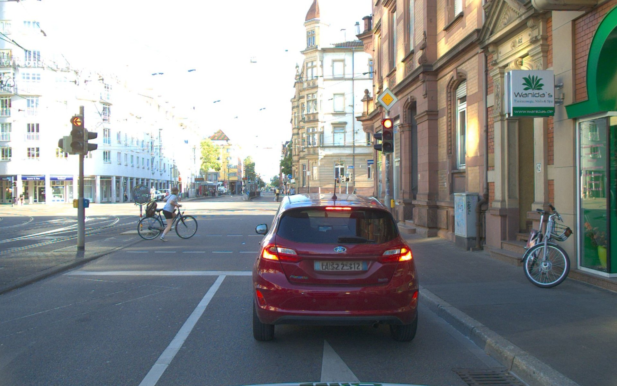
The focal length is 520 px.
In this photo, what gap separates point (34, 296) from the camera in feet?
24.3

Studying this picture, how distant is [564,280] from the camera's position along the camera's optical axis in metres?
7.76

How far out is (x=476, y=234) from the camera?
12.0 meters

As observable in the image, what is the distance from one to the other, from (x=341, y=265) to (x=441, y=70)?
11.3 meters

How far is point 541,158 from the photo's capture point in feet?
30.6

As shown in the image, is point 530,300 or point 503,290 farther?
point 503,290

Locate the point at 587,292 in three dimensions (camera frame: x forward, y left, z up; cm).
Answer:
(711, -376, -134)

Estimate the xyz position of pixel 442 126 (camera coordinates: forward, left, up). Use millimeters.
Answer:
(14960, -3719, 1746)

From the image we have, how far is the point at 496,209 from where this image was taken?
11.1m

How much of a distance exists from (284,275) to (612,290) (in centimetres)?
498

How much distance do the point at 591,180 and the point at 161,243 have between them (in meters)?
11.0

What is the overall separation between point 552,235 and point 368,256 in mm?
4293

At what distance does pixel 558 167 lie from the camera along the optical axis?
864 centimetres

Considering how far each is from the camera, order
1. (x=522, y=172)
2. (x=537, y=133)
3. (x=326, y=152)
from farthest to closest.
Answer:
(x=326, y=152), (x=522, y=172), (x=537, y=133)

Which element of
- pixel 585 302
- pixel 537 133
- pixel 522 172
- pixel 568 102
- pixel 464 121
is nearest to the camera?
pixel 585 302

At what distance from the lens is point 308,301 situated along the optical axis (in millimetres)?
4827

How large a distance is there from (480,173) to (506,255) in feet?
8.56

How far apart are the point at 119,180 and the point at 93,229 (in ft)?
182

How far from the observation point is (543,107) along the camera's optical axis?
27.3 ft

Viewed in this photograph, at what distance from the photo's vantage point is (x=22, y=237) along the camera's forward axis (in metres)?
16.3

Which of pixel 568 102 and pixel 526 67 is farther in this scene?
pixel 526 67

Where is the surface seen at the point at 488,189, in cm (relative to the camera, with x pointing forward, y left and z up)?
(1175, -396, 0)

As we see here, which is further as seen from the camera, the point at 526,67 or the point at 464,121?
the point at 464,121
